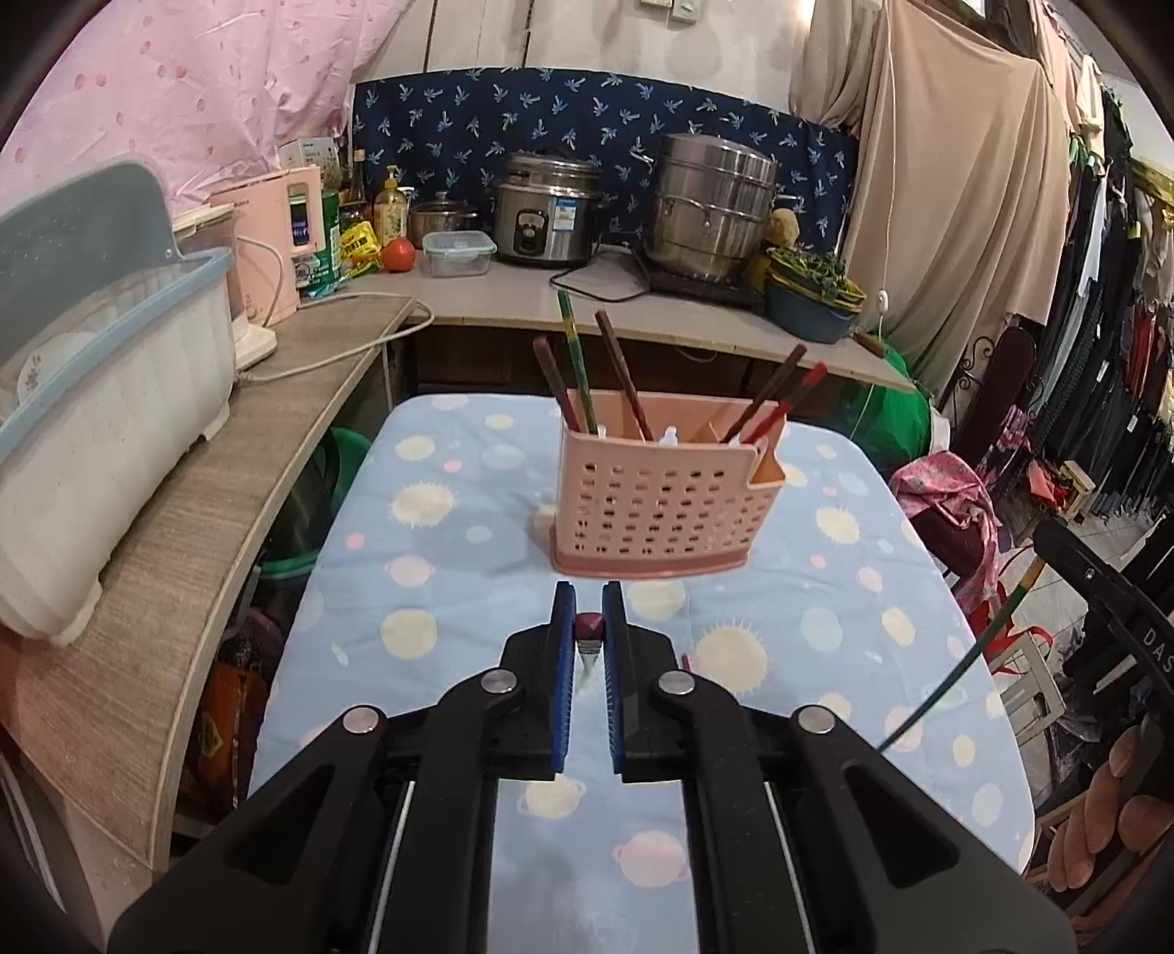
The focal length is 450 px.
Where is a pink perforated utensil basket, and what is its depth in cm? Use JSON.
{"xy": [642, 508], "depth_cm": 33.4}
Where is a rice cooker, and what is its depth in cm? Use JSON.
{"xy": [548, 197], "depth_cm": 81.9}
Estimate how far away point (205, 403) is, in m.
0.311
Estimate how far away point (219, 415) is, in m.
0.358
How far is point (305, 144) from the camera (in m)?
0.699
